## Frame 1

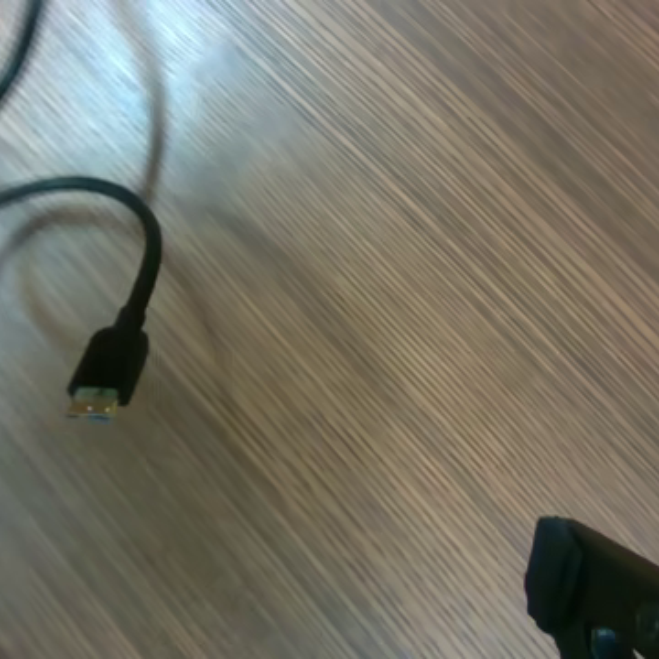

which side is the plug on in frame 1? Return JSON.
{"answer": "left"}
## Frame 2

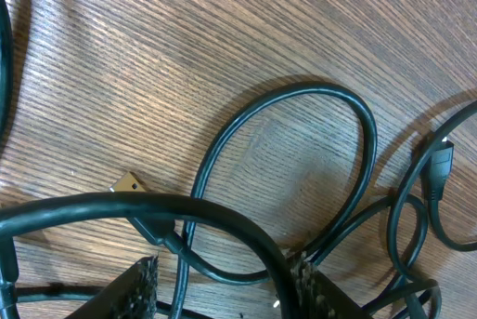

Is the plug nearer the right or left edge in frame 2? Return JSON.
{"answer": "right"}
